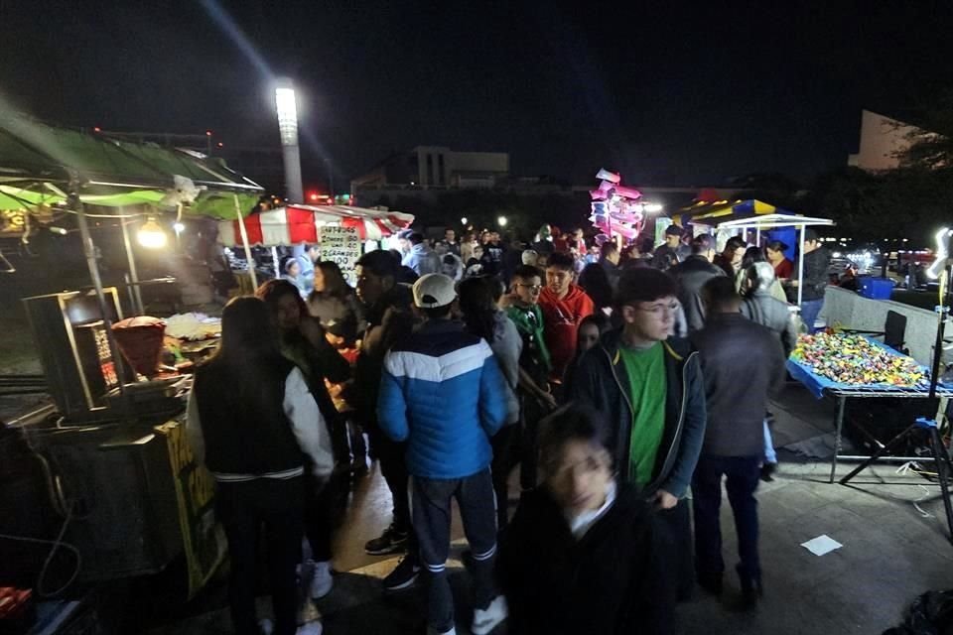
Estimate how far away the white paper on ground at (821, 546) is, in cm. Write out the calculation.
Edge pixels: (800, 544), (842, 546)
Real size ~ 31.8 cm
Size in the image = sqrt((842 - 800)**2 + (546 - 544)**2) = 42 px
Focal length ~ 510 px
Depth = focal length * real size / size in the image = 510 * 31.8 / 42 = 386.1 cm
